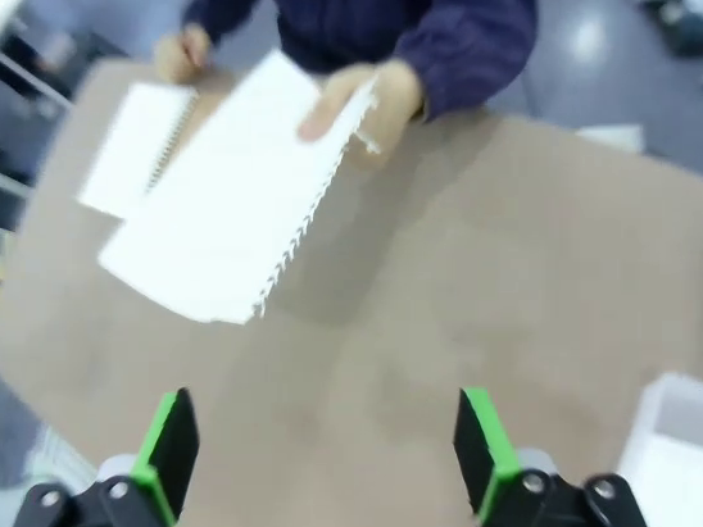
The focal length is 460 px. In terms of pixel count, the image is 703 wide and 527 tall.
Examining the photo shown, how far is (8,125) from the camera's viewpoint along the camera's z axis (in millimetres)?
2335

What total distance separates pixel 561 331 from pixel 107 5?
302.2cm

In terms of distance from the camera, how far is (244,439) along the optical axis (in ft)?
1.556

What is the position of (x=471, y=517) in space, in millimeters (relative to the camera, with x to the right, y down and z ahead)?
(116, 240, 389)

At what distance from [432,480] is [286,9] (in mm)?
658

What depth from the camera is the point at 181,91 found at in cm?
62.5

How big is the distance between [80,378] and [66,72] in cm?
167.7

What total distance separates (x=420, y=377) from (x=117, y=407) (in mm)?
390

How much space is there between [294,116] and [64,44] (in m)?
1.991

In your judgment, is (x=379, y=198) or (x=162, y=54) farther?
(x=162, y=54)

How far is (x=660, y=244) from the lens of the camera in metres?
0.400

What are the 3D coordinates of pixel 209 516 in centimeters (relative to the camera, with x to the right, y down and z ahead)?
(-16.0, 28.9, 46.3)

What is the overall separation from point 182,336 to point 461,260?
13.02 inches

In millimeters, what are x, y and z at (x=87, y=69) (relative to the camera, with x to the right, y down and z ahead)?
(-1156, -862, 1708)

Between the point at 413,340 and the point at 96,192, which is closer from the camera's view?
the point at 413,340

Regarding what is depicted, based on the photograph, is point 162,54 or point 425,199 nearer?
point 425,199

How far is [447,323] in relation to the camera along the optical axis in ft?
1.460

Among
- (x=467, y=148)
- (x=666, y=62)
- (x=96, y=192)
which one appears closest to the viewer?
(x=467, y=148)

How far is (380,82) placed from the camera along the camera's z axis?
0.359m

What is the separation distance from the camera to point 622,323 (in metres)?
0.394

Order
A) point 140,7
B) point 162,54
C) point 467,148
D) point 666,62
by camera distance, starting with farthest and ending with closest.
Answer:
point 140,7, point 666,62, point 162,54, point 467,148

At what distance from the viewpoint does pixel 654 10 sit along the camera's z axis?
4.324 ft

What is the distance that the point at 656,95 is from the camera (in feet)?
4.129
